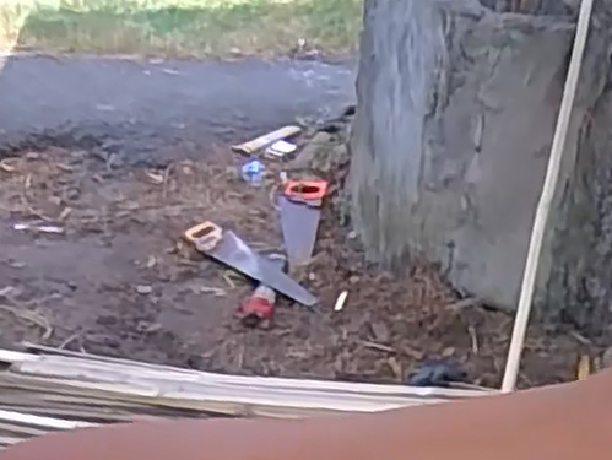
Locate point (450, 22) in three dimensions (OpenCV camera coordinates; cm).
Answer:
(26.4, -38.0, 161.9)

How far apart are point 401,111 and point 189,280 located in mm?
590

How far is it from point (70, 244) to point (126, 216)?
22.4 centimetres

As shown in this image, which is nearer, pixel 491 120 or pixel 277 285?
pixel 491 120

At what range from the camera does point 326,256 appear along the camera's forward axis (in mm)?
1888

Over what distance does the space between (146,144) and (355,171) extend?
66.9 centimetres

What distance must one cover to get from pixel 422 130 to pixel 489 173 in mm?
163

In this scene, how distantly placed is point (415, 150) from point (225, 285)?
499 millimetres

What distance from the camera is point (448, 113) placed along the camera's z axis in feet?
5.390

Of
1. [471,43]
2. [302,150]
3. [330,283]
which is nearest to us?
[471,43]

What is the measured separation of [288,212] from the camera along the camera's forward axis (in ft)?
7.462

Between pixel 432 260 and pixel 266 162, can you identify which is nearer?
pixel 432 260

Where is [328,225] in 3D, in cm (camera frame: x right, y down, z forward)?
(5.6, -1.2, 220.9)

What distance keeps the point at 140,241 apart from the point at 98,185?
1.219 ft

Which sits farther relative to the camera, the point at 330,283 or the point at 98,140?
the point at 98,140

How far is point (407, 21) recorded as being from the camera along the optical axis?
180.9 cm

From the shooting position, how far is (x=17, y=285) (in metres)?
1.836

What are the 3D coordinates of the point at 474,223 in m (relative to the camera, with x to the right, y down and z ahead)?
(0.307, -0.011, 1.606)

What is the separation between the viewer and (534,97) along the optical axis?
155.1cm

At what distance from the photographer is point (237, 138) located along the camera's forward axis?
105.11 inches

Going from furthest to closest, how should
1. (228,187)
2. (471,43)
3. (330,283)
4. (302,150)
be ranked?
1. (302,150)
2. (228,187)
3. (330,283)
4. (471,43)

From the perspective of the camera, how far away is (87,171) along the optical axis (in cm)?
244.3

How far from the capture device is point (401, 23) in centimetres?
186.7
